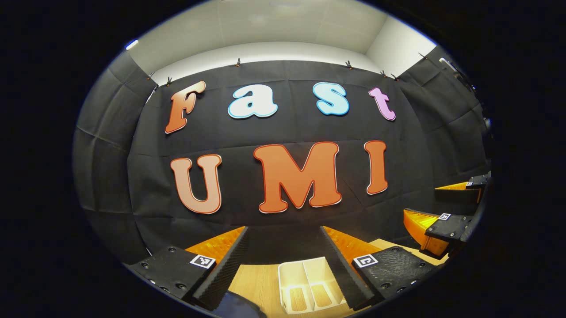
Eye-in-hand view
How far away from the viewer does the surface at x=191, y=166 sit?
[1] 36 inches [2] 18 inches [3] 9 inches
[2] 18 inches

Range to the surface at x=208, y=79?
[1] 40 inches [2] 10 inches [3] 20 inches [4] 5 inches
[3] 20 inches

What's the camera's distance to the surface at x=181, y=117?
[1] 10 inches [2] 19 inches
[2] 19 inches

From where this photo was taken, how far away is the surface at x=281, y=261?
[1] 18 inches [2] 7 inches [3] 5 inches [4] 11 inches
[1] 18 inches

